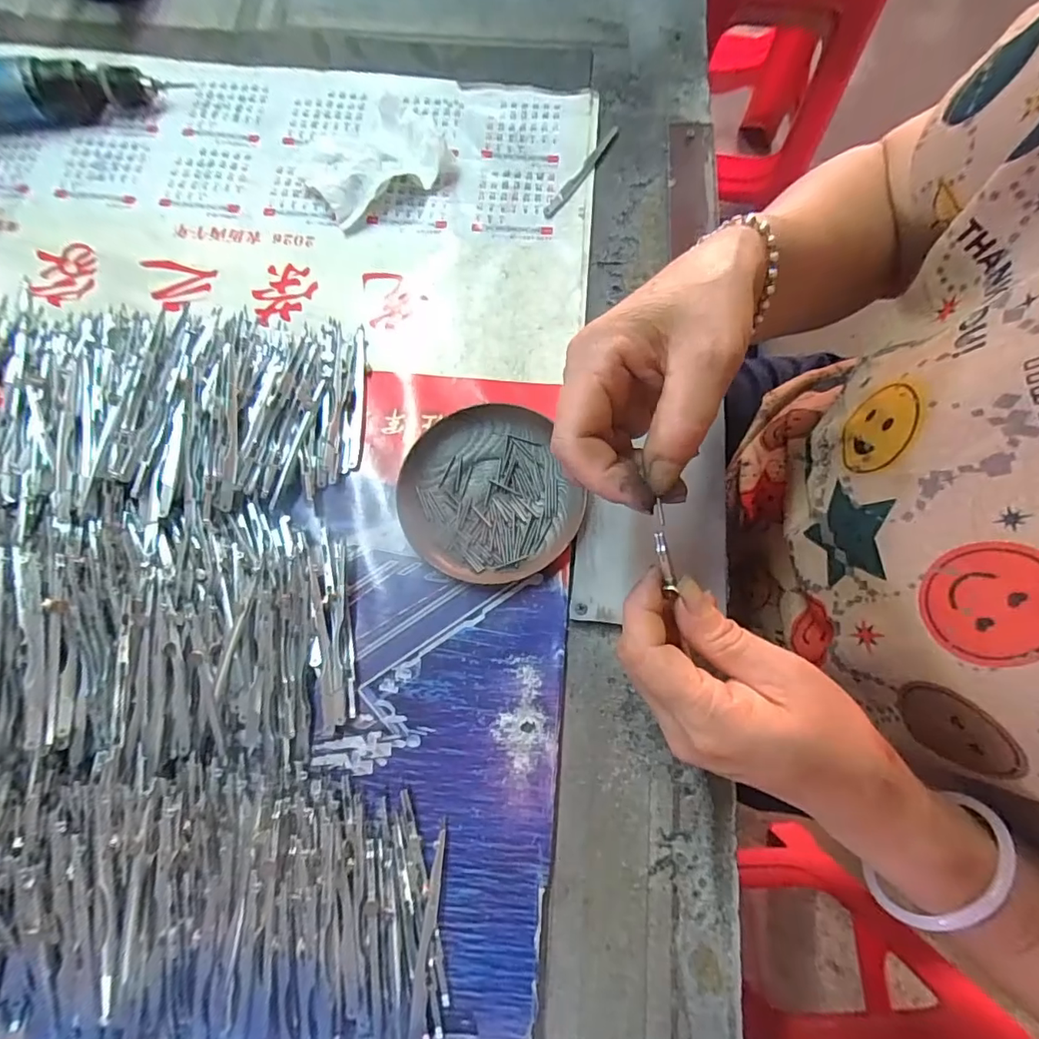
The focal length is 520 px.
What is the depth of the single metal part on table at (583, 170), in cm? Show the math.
Edge pixels: (619, 128), (545, 219)
Actual size ≈ 9.2 cm
Size in pixels = √((619 − 545)² + (219 − 128)²) = 117 px
Depth = focal length × actual size / size in pixels = 520 × 9.2 / 117 = 40.9 cm
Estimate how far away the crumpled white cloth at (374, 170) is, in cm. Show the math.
Edge pixels: (318, 197), (433, 123)
Actual size ≈ 10.4 cm
Size in pixels = √((433 − 318)² + (197 − 123)²) = 137 px
Depth = focal length × actual size / size in pixels = 520 × 10.4 / 137 = 39.5 cm
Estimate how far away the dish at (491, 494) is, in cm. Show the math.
Edge pixels: (395, 496), (587, 496)
Actual size ≈ 12.2 cm
Size in pixels = 587 − 395 = 192 px
Depth = focal length × actual size / size in pixels = 520 × 12.2 / 192 = 33.0 cm
